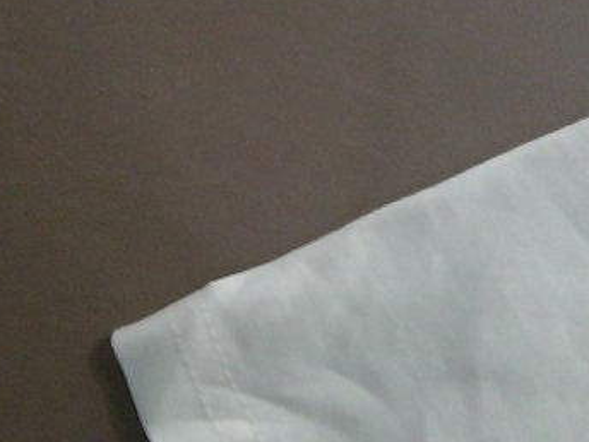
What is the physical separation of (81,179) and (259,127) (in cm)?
3.8

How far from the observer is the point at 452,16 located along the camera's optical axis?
16.9 cm

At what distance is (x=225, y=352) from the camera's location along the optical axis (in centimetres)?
15.8

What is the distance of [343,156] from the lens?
0.538 feet

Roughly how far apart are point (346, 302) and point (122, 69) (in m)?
0.067

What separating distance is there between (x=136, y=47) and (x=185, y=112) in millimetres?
18

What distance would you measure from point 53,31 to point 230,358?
0.078 meters

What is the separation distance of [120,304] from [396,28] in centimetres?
8.1

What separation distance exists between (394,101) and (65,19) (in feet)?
0.235

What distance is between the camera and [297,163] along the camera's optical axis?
0.163 m

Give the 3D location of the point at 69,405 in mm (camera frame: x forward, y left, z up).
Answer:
(155, 44, -36)

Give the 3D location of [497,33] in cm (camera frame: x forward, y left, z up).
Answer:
(16.9, -4.3, 4.0)

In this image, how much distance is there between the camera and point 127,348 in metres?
0.157

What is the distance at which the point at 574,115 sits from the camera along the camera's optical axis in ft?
0.550

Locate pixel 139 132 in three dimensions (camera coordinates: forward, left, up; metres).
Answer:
(0.163, 0.032, 0.018)

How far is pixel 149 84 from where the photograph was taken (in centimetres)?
16.4

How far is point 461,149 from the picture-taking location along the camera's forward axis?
16.6 cm

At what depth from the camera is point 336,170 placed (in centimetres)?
16.4
